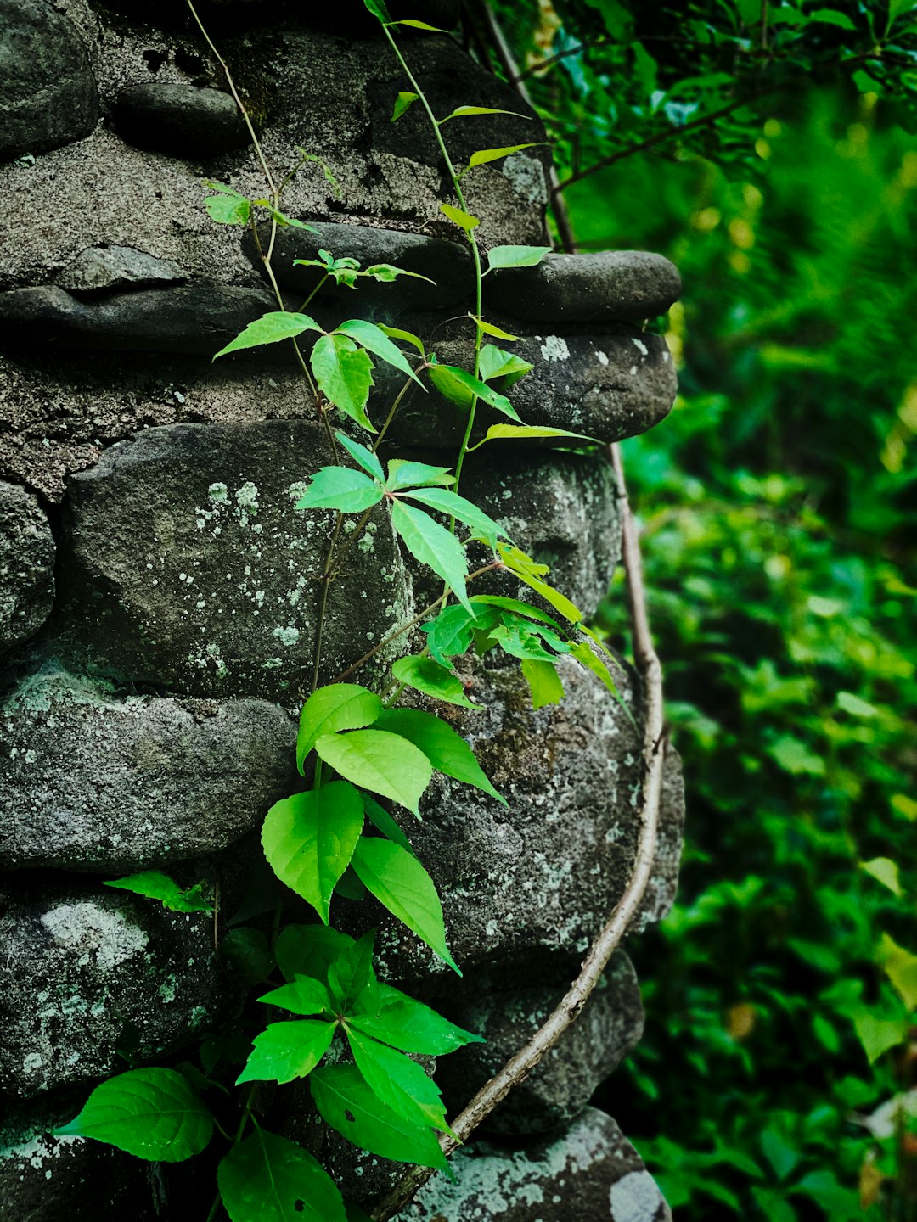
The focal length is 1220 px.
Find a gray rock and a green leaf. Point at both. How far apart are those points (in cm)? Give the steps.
Gray rock: at (216, 565), depth ≈ 87.2 cm
Green leaf: at (146, 1116), depth ≈ 78.5 cm
Gap in the image plane ≈ 35.9 cm
Depth gap = 87.2 - 78.5 = 8.7 cm
Straight-line distance = sqrt(gap in the image plane^2 + depth gap^2) = sqrt(35.9^2 + 8.7^2) = 36.9 cm
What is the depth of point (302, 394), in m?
0.93
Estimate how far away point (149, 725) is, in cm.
84.5
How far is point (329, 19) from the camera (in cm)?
100.1
